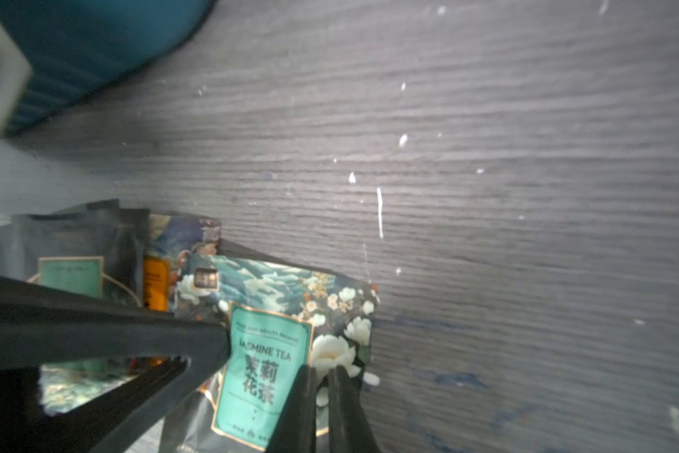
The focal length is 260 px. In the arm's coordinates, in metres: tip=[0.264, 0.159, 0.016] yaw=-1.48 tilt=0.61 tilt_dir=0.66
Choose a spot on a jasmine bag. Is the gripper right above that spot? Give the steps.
Jasmine bag: pixel (266, 344)
Going straight down, the gripper lands at: (331, 377)
Gap right in the picture ~ -0.023 m
Gap up in the picture ~ 0.011 m
Picture right, in the arm's axes = (cos(yaw), sin(yaw)) = (cos(-1.48), sin(-1.48)) = (0.091, -0.996)
Picture up, in the arm's axes = (-sin(yaw), cos(yaw)) = (0.996, 0.091)
Move = gap right * picture right + gap up * picture up = -0.023 * (0.091, -0.996) + 0.011 * (0.996, 0.091) = (0.009, 0.024) m
New position = tip + move = (0.264, 0.159) + (0.009, 0.024) = (0.273, 0.183) m
Distance to move = sqrt(0.009**2 + 0.024**2) = 0.026 m
Lined up (within 0.02 m)? 0.026 >= 0.02, so no
